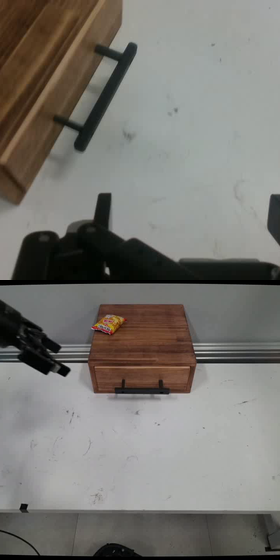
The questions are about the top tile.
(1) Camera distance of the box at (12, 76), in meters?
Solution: ~0.397 m
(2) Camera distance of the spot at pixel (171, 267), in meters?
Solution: ~0.101 m
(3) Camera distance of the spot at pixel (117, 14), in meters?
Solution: ~0.558 m
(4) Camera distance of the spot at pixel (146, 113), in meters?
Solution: ~0.547 m
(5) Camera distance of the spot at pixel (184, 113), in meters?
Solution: ~0.551 m
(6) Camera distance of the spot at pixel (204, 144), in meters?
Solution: ~0.532 m
